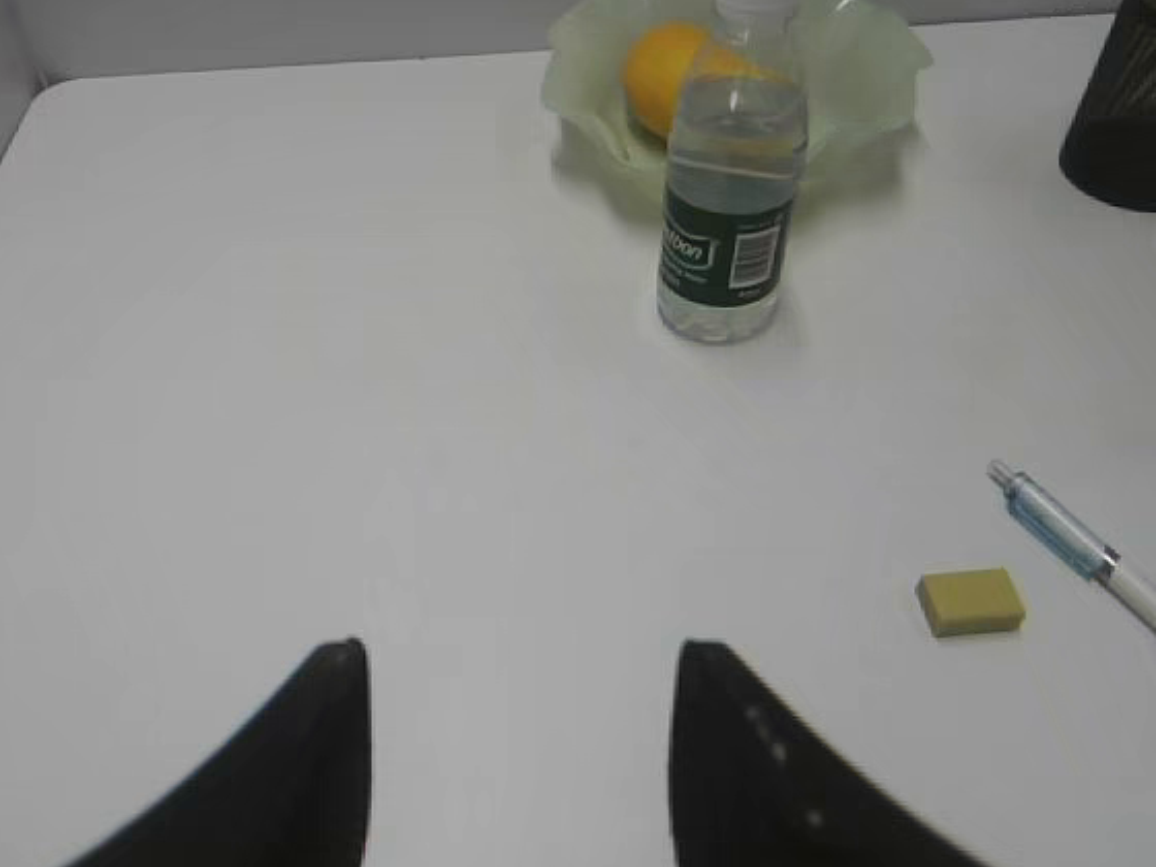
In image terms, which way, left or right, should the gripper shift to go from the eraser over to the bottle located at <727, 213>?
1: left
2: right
1
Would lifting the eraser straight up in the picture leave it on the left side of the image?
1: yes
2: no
2
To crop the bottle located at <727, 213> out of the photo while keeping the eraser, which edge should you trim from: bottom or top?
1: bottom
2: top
2
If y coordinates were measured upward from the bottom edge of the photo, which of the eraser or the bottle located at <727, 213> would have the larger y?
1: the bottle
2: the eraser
1
